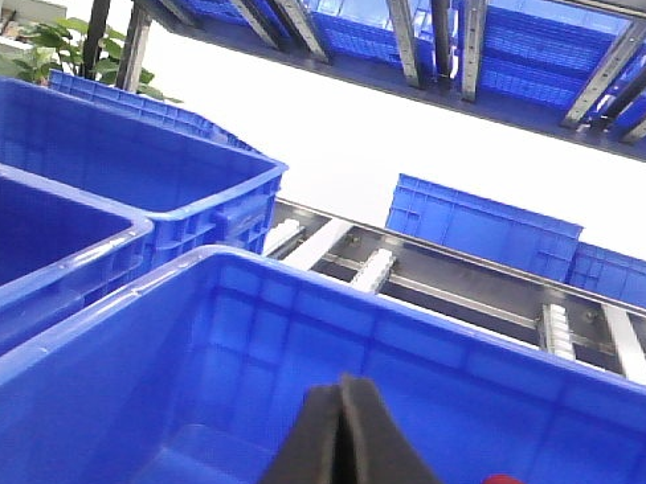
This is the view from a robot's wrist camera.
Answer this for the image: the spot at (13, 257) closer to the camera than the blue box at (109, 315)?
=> No
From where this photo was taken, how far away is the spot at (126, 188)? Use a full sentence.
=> The depth of the spot at (126, 188) is 78.5 cm.
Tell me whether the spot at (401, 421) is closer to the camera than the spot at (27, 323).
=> No
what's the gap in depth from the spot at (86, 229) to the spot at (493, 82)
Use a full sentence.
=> The depth of the spot at (493, 82) exceeds that of the spot at (86, 229) by 57.8 cm.
